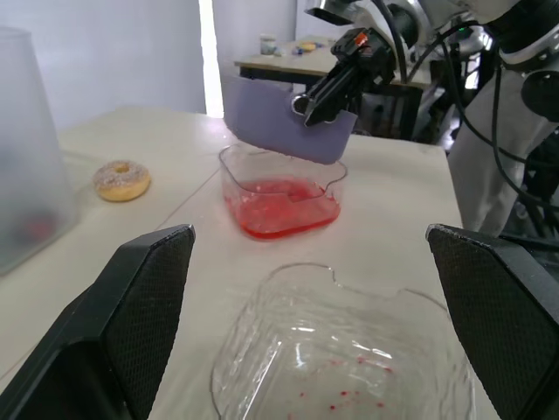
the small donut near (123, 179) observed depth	490 millimeters
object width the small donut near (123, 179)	79 millimeters
